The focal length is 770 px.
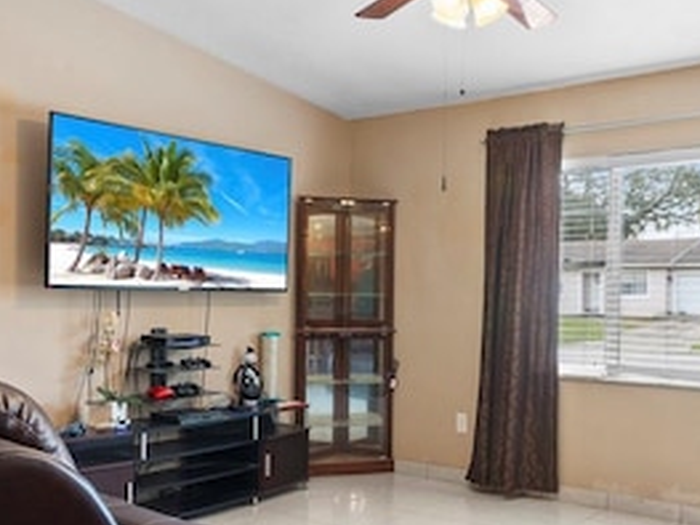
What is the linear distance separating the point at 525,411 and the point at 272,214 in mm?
2022

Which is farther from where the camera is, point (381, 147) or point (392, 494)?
point (381, 147)

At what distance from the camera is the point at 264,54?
4.97m

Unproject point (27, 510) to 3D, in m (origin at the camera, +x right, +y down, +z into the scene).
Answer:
(-0.48, 0.39, 1.32)

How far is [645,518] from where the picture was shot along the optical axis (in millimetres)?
3964

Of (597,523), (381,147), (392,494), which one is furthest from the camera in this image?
(381,147)

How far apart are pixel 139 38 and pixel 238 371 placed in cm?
201

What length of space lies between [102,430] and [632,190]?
3.12 metres

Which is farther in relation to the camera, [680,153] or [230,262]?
[230,262]

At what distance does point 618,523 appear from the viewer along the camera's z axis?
3894 mm

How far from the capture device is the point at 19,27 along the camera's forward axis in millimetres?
4330

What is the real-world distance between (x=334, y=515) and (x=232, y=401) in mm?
1035

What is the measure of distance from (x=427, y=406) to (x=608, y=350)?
1.39m

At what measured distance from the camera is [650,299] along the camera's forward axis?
13.7 ft

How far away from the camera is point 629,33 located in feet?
12.4

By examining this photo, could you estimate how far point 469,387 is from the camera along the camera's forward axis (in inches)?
195

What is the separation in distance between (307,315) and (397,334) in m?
0.62

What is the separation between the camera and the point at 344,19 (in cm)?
431

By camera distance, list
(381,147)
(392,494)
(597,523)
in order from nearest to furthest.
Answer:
(597,523) < (392,494) < (381,147)

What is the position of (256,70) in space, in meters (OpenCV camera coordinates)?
(-0.53, -1.20, 5.23)

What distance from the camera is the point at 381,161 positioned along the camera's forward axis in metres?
5.62

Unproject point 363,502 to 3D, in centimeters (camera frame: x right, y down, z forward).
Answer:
(10, 143, 461)

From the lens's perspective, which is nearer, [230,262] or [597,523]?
[597,523]
